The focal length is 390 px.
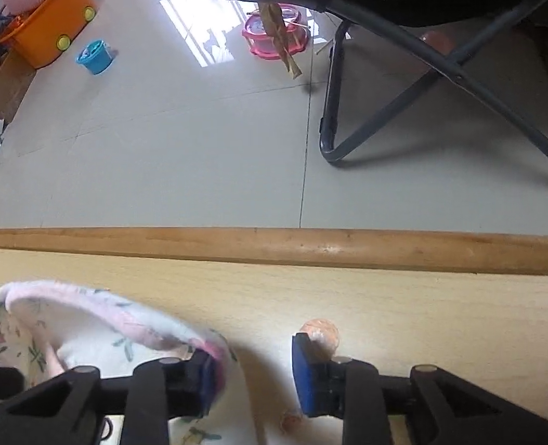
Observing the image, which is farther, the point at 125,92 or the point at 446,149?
the point at 125,92

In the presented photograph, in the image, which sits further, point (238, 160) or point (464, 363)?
point (238, 160)

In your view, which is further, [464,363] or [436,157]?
[436,157]

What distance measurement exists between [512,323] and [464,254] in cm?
4.0

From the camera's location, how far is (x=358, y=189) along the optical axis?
2.397 ft

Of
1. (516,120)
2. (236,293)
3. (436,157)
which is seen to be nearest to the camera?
(236,293)

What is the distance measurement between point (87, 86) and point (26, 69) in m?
0.64

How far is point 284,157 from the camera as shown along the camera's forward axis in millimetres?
826

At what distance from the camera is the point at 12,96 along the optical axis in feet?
4.90

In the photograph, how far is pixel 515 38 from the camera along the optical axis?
788 millimetres

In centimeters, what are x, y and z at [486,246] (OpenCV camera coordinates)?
(10.0, 1.0, 16.2)

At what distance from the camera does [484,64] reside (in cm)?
77.5

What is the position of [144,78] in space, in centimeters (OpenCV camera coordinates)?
(-43.2, -49.6, 119.8)

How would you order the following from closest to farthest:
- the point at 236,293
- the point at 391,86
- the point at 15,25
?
the point at 236,293 → the point at 391,86 → the point at 15,25

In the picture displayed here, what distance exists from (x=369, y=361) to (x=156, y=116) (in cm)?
105.1

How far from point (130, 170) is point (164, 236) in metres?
0.84

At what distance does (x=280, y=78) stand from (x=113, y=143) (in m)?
0.53

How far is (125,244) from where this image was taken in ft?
0.77

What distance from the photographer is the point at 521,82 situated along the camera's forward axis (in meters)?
0.72

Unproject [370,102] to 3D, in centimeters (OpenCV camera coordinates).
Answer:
(21.6, -26.9, 81.8)

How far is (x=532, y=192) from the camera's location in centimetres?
60.8

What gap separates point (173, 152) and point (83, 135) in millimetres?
443

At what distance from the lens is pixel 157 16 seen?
4.699ft
